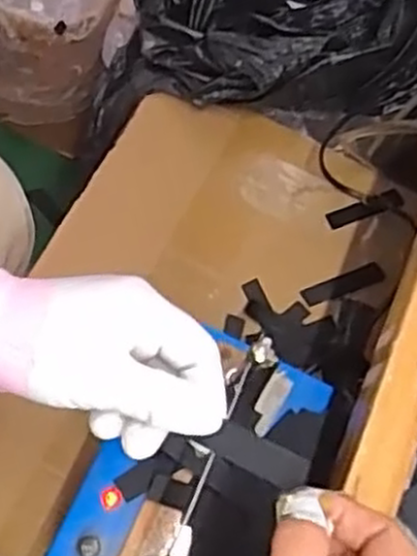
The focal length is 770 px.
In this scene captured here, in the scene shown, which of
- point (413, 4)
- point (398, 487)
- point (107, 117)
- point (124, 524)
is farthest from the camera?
point (107, 117)

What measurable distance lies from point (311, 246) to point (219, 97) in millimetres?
153

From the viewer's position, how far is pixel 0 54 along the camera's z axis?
95.5cm

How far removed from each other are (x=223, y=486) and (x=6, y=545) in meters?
0.196

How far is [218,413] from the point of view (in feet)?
1.145

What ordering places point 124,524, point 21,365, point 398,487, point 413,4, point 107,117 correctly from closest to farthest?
point 21,365 < point 398,487 < point 124,524 < point 413,4 < point 107,117

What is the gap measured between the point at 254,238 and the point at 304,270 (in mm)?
50

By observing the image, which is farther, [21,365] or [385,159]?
[385,159]

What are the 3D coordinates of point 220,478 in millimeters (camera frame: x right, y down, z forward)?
(6, 116, 460)

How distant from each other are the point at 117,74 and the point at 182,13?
0.087 meters

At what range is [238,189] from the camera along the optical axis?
667 mm

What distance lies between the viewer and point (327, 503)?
33.4cm

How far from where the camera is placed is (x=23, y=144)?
3.871 feet

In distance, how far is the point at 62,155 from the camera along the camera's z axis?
1179 mm

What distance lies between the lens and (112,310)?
34.5cm

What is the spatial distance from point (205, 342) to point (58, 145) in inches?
34.46

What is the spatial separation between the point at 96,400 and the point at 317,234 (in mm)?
382

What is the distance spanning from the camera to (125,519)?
0.456 metres

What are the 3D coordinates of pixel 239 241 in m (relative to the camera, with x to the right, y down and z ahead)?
(0.025, -0.032, 0.654)

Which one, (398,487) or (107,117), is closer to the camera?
(398,487)

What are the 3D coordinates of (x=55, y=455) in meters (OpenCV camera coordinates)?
(-0.115, 0.132, 0.576)

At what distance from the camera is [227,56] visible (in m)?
0.651
